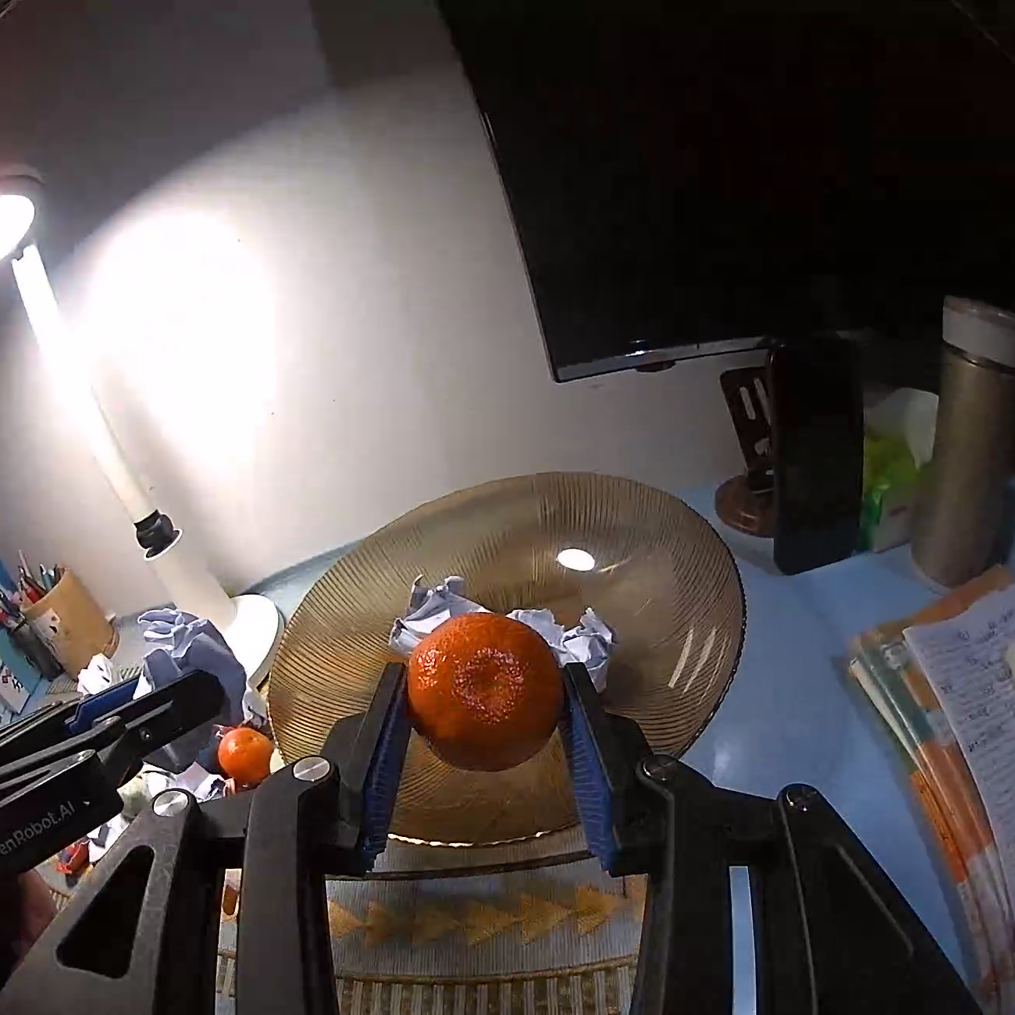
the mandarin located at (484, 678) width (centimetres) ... 3.7
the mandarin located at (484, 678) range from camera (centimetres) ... 10.7
